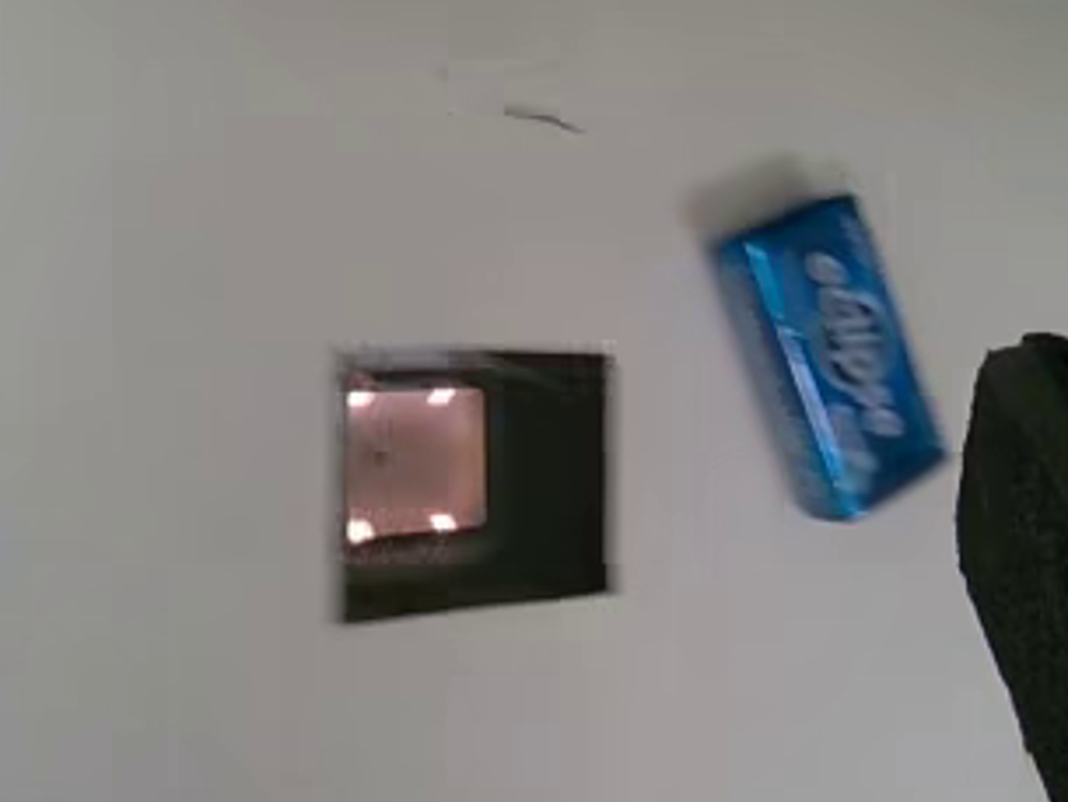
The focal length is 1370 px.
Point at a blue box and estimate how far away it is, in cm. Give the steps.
Location: (807, 285)
Endpoints: (778, 218), (880, 498)
Apparent size = √((880 − 778)² + (498 − 218)²) = 298 px
True size ≈ 7.5 cm
Distance = focal length × true size ÷ apparent size = 1370 × 7.5 ÷ 298 = 34.5 cm
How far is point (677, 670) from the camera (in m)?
0.341
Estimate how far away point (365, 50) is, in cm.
30.9
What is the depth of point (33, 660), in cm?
27.0
